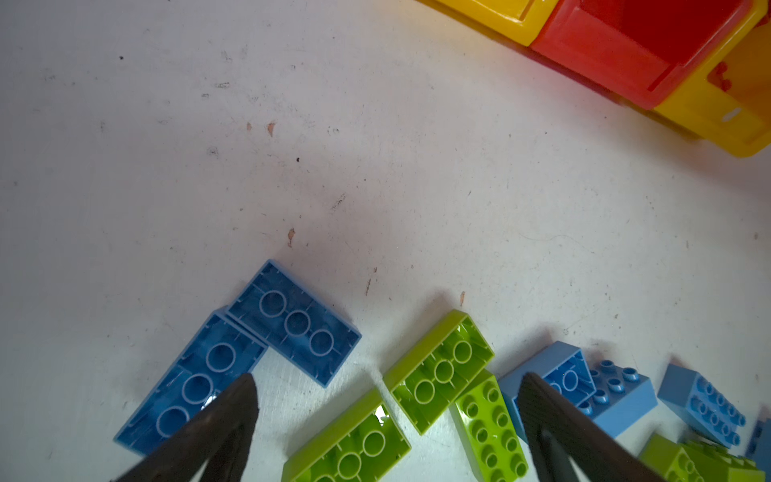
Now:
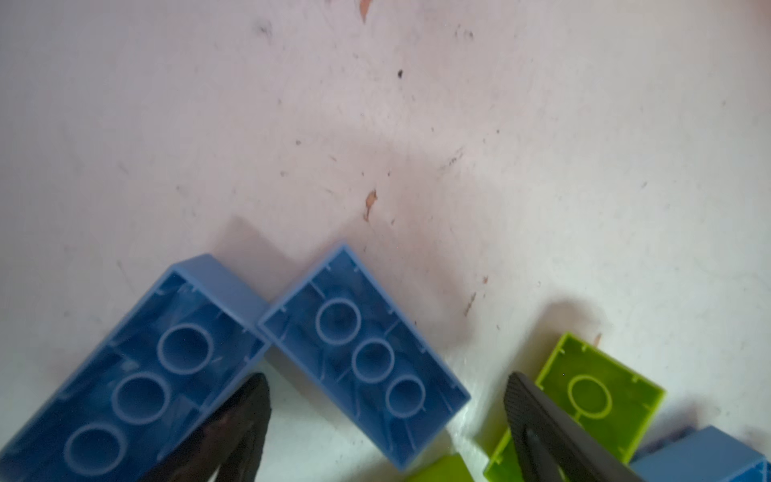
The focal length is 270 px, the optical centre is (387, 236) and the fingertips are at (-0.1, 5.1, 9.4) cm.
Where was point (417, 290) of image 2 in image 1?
[330, 284]
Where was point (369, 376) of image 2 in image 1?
[296, 333]
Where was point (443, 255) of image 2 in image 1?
[344, 259]
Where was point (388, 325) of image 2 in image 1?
[308, 304]
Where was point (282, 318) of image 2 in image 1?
[241, 308]
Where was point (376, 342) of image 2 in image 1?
[298, 312]
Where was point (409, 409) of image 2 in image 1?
[325, 350]
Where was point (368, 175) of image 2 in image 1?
[287, 220]
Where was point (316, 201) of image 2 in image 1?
[256, 241]
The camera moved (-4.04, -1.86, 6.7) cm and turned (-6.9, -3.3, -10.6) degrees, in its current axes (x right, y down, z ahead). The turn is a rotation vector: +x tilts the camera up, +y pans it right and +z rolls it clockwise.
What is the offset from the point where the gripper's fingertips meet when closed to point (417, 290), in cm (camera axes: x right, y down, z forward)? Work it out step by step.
Same point in image 1: (330, 284)
Lens distortion: small
With the camera's turn undone = (330, 284) rotated by (6.9, 3.3, 10.6) degrees = (342, 241)
Shift in x = 342 - 417 = -75 px
Pixels from centre = 342 - 387 = -45 px
Depth = (focal length × move right - pixels from centre × move ahead) / shift = (270 × (-4.04) - (-45) × 6.7) / (-75) = (-1090.8 - (-301.5)) / (-75) = -789.3 / (-75) = 10.5 cm
Right of the camera ≈ 1.1 cm
Down from the camera ≈ 1.9 cm
Offset = (right, down, depth) - fingertips = (1.1, 1.9, 10.5) - (-0.1, 5.1, 9.4) = (1.2, -3.2, 1.1) cm
Would closing now pinch that exact spot? no
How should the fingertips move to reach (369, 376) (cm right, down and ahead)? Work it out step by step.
Same point in image 1: (296, 333)
Lens distortion: small
With the camera's turn undone = (296, 333) rotated by (6.9, 3.3, 10.6) degrees = (303, 281)
Shift in y = 281 - 376 = -95 px
Pixels from centre = 281 - 236 = 45 px
Depth = (focal length × move down - pixels from centre × move ahead) / shift = (270 × (-1.86) - 45 × 6.7) / (-95) = (-502.2 - 301.5) / (-95) = -803.7 / (-95) = 8.5 cm
Right of the camera ≈ -0.6 cm
Down from the camera ≈ 4.1 cm
Offset = (right, down, depth) - fingertips = (-0.6, 4.1, 8.5) - (-0.1, 5.1, 9.4) = (-0.5, -1.0, -0.9) cm
Would closing now pinch that exact spot? maybe
